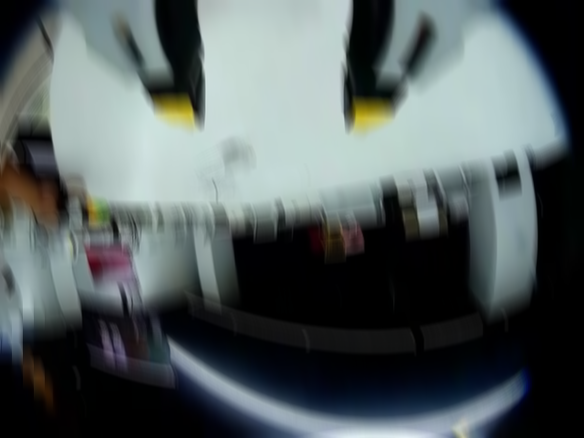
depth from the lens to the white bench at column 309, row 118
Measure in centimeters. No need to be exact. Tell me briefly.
Estimated at 26 cm.
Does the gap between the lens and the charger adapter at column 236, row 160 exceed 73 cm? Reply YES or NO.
NO
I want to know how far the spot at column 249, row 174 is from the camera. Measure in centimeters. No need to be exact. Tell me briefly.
Close to 50 cm.
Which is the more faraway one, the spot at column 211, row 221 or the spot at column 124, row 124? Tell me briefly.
Farther: the spot at column 211, row 221
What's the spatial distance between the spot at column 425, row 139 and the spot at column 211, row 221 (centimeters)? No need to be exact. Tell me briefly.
I'd say 351 cm.
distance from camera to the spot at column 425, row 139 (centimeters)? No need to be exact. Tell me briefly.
Roughly 33 cm.
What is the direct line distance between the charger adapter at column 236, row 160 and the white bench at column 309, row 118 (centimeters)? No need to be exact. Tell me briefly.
Somewhere around 14 cm.
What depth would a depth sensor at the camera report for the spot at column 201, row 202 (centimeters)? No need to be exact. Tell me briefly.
It's about 77 cm away.
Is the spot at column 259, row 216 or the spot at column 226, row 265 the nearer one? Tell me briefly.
The spot at column 259, row 216 is nearer the lens.
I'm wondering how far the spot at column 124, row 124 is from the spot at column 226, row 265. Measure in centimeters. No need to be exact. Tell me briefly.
Around 445 cm.
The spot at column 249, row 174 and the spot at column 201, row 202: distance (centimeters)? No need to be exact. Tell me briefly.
Estimated: 37 cm.
